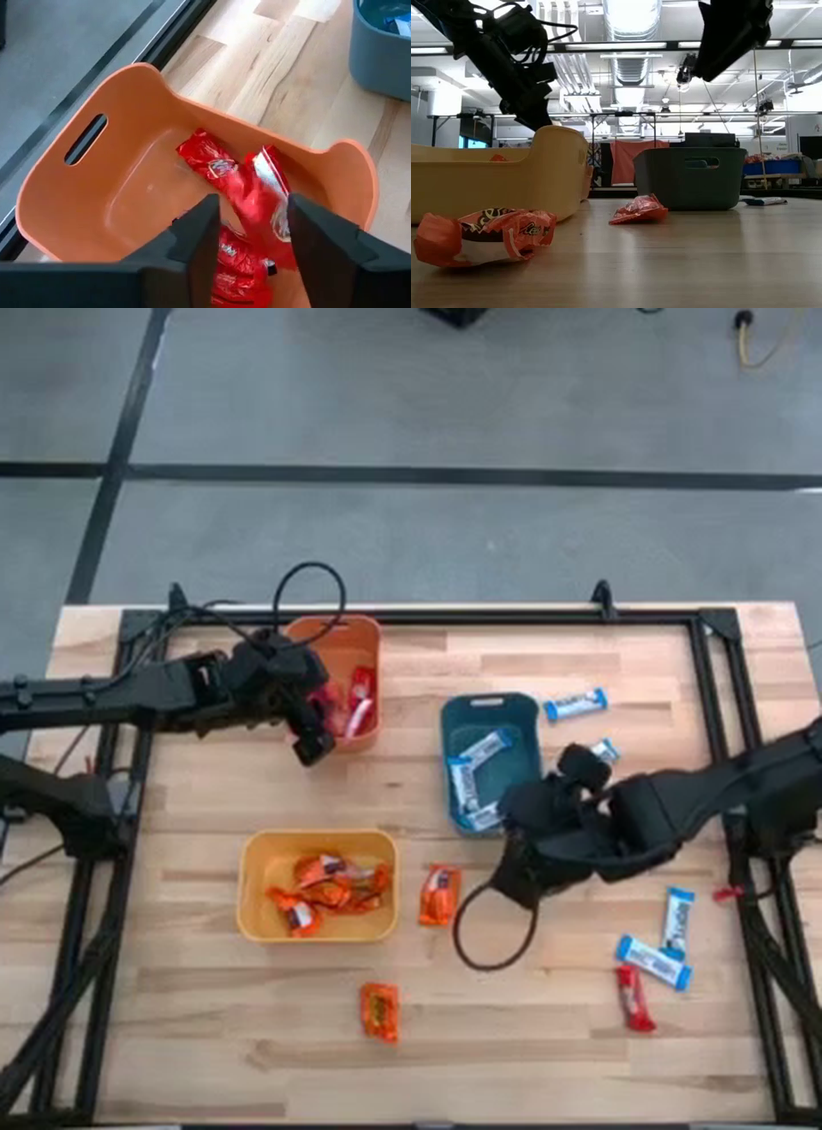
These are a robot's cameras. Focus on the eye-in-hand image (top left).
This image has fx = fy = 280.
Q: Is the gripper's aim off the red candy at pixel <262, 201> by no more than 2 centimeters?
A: No.
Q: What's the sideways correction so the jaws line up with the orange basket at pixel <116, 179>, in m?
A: Estimate: 0.111 meters left.
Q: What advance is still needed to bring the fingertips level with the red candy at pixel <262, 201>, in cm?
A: I'd say 7.0 centimeters.
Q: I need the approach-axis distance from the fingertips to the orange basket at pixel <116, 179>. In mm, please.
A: Roughly 127 millimeters ahead of the tips.
